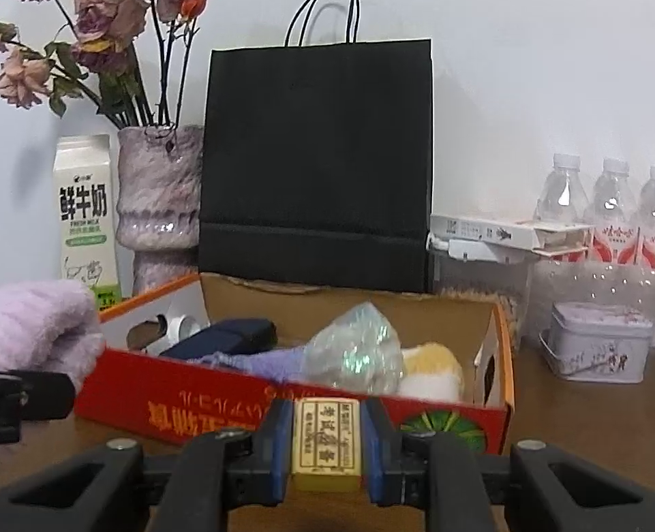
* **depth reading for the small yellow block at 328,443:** 10.6 centimetres
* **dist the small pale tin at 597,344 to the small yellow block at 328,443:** 42.5 centimetres
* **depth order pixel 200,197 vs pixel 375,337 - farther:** pixel 200,197
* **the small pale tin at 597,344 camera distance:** 43.8 centimetres
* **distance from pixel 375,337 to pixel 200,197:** 34.5 centimetres
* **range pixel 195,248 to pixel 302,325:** 16.5 centimetres
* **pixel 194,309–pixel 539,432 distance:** 36.3 centimetres
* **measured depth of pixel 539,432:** 35.7 centimetres
